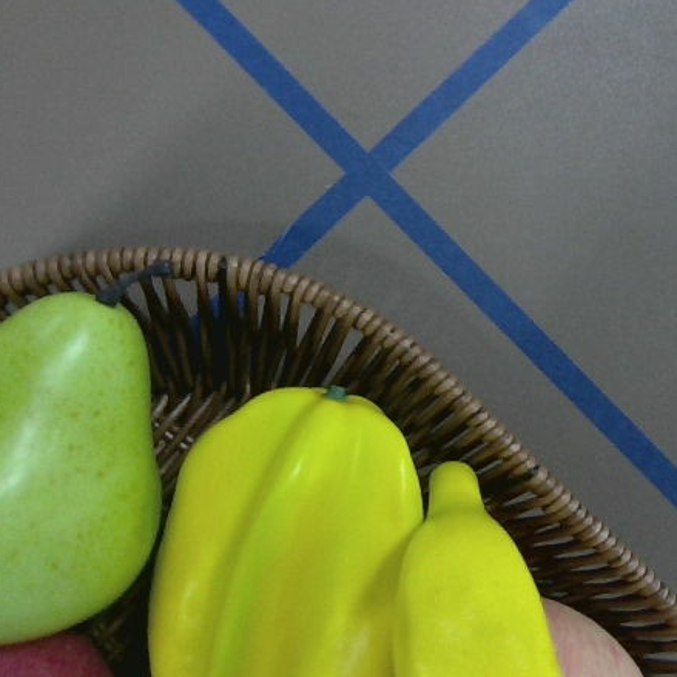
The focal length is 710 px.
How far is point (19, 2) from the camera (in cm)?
22.7
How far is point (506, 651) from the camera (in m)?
0.143
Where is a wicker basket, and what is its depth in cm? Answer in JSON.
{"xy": [238, 329], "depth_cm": 20.7}
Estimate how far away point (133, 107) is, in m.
0.230
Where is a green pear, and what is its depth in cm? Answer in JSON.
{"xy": [50, 468], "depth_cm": 16.1}
